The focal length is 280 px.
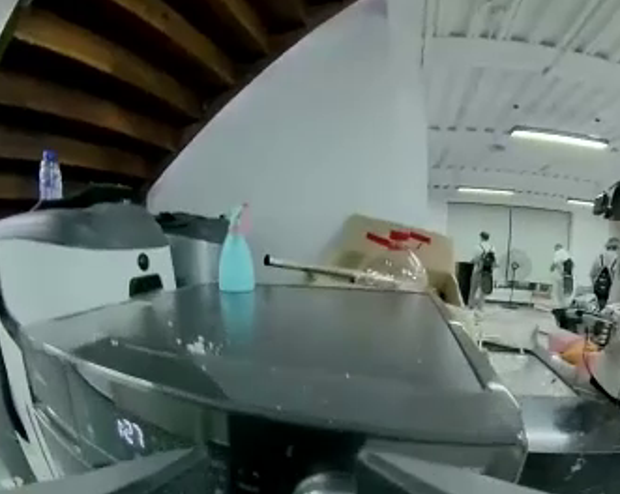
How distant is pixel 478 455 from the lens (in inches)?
4.66

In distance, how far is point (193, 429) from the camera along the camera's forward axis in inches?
6.17

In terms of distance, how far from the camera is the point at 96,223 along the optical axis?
607mm

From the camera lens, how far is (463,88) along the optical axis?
270.8 cm

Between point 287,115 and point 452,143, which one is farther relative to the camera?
point 452,143

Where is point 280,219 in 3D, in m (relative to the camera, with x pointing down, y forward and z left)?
(-0.169, 1.760, 0.181)

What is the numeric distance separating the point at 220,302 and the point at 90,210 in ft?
1.528

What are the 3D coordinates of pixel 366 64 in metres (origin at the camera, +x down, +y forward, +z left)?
(-1.096, 1.636, -0.339)

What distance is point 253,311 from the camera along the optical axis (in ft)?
1.368

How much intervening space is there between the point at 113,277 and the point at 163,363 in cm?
54.1

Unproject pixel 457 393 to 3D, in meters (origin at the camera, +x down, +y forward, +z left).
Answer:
(0.097, 0.170, -0.107)

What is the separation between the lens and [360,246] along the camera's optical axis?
1.474 m

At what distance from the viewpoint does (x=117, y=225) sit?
2.170ft

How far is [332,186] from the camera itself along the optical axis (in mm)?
1712

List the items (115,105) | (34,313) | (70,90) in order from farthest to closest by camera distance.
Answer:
1. (115,105)
2. (70,90)
3. (34,313)

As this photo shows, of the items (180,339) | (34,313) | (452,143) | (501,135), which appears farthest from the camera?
(452,143)

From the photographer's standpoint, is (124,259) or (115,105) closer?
(124,259)

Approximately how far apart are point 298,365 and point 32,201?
1.940 metres

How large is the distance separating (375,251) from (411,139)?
3.803 ft

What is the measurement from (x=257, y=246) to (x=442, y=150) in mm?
3926

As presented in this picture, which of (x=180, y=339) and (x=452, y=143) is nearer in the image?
(x=180, y=339)

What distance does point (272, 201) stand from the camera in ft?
5.757

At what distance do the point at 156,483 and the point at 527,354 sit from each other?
4.694 ft
